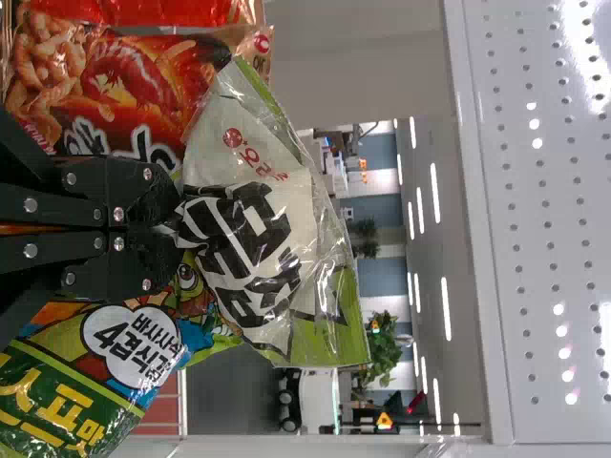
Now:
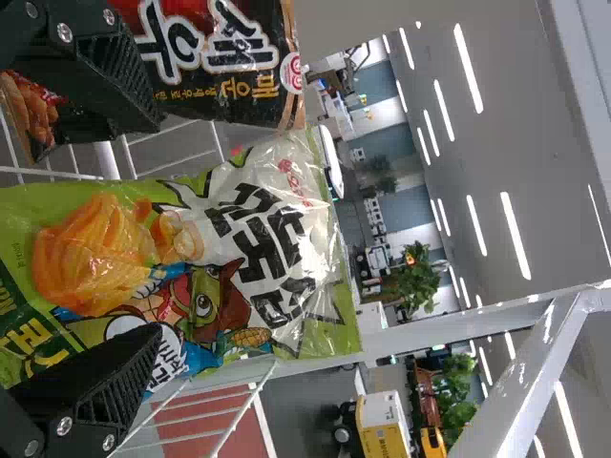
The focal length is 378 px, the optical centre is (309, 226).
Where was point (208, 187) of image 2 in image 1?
moved
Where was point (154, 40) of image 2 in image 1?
[139, 155]
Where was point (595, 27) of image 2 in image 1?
[500, 222]
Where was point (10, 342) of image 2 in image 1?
out of view
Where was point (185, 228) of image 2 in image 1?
moved
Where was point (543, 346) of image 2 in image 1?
out of view
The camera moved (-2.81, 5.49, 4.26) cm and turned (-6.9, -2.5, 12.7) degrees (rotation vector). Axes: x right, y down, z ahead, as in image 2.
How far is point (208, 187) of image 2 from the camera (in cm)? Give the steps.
In image 1: it moved, so can't triangulate
Depth by eye ~ 23.6 cm
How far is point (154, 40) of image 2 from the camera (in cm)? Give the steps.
In image 1: (139, 155)
Lens distortion: small
With the camera's turn undone = (139, 155) rotated by (6.9, 2.5, -12.7) degrees = (138, 147)
Shift in y = 147 - 40 = 107 px
Pixels from centre = 147 - 226 = -79 px
Depth = (focal length * move down - pixels from centre * move ahead) / shift = (378 * 5.49 - (-79) * 4.26) / 107 = (2075.22 - (-336.54)) / 107 = 2411.76 / 107 = 22.5 cm
